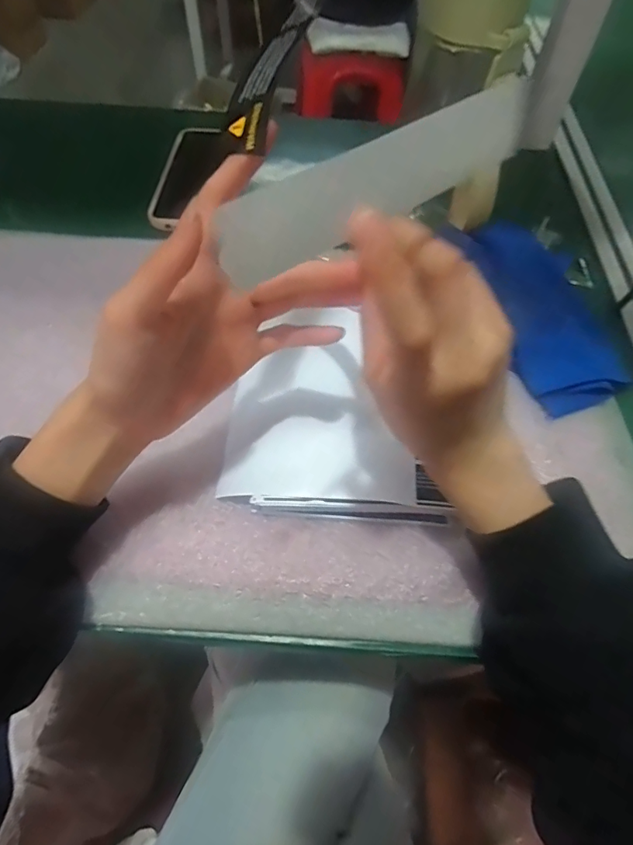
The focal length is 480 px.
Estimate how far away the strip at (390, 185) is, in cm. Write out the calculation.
Edges: (219, 254), (524, 113)
Physical size ≈ 10.5 cm
Size in pixels = sqrt((524 - 219)^2 + (254 - 113)^2) = 336 px
Depth = focal length * physical size / size in pixels = 480 * 10.5 / 336 = 15.0 cm
